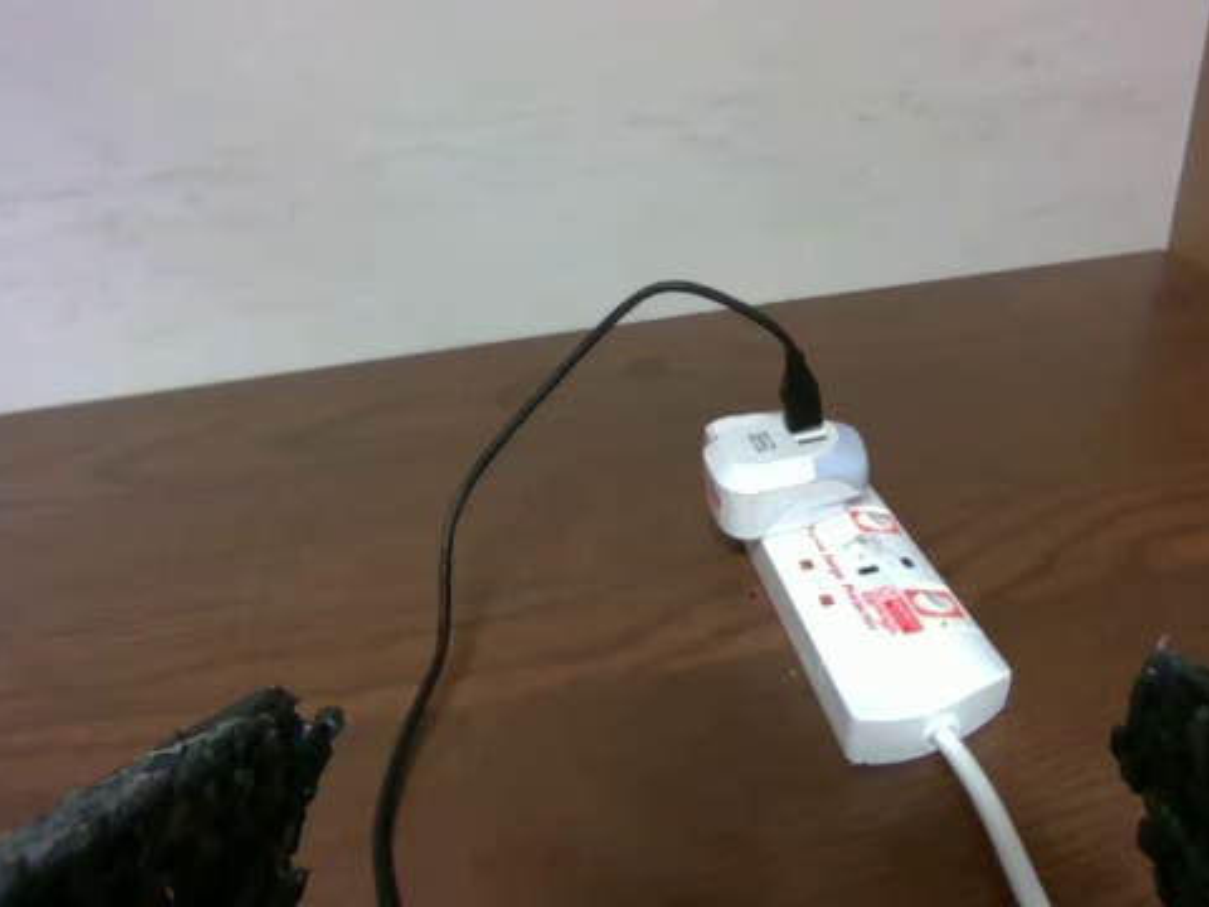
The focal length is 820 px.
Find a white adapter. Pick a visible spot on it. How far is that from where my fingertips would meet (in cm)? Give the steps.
Where the fingertips would meet: at (688, 750), depth ≈ 9.5 cm
White adapter: at (784, 477), depth ≈ 34.1 cm
Ahead = object depth - fingertip depth = 34.1 - 9.5 = 24.6 cm
Right of the fingertips ≈ 4.0 cm
Down from the fingertips ≈ -2.3 cm
Distance = √(ahead² + right² + down²) = √(24.6² + 4.0² + (-2.3)²) = 25.0 cm
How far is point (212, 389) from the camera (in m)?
0.57
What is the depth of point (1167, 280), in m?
0.63
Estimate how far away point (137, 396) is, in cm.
56.5
